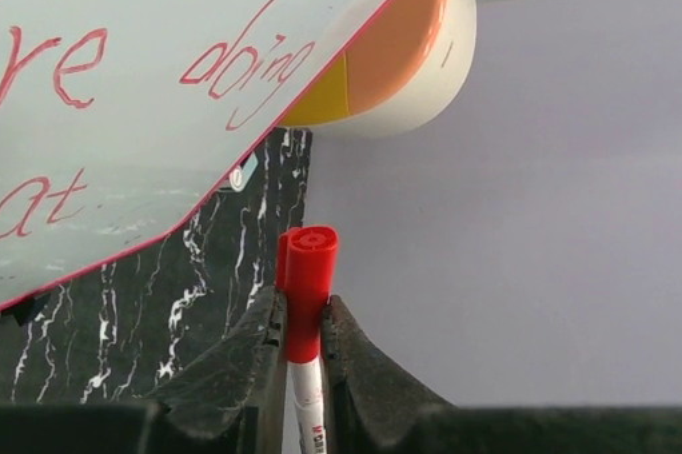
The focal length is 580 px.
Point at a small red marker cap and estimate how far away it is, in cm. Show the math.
Position in the image: (307, 259)
Opposite edges: (298, 363), (310, 227)
Size in the image = sqrt((310 - 298)**2 + (363 - 227)**2) = 137 px
Physical size ~ 3.3 cm
Distance from the camera = focal length * physical size / size in the image = 580 * 3.3 / 137 = 14.0 cm
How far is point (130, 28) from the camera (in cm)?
19.9
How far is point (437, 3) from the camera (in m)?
0.424
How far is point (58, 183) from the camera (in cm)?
25.9
